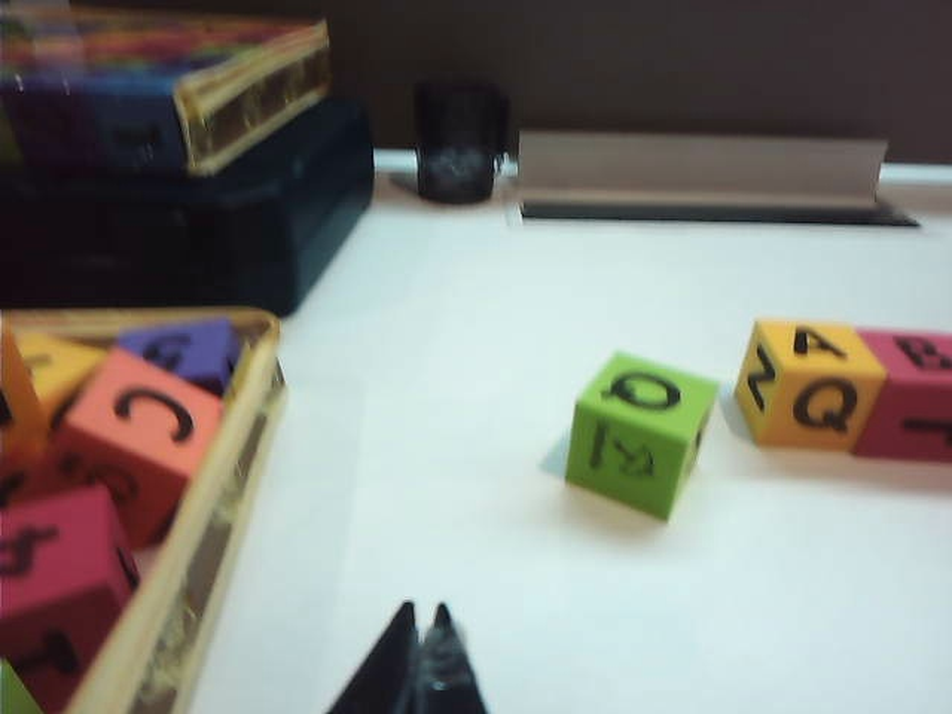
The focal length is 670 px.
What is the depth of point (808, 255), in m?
0.57
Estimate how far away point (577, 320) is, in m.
0.46
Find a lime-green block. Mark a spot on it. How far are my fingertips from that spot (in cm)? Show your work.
Where the fingertips would meet: pixel (422, 629), depth ≈ 9.5 cm
Lime-green block: pixel (640, 432), depth ≈ 28.8 cm
Forward = object depth - fingertip depth = 28.8 - 9.5 = 19.3 cm
Right of the fingertips ≈ 7.4 cm
Down from the fingertips ≈ -0.7 cm
Total distance = sqrt(forward^2 + right^2 + down^2) = sqrt(19.3^2 + 7.4^2 + (-0.7)^2) = 20.7 cm
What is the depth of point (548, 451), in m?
0.34
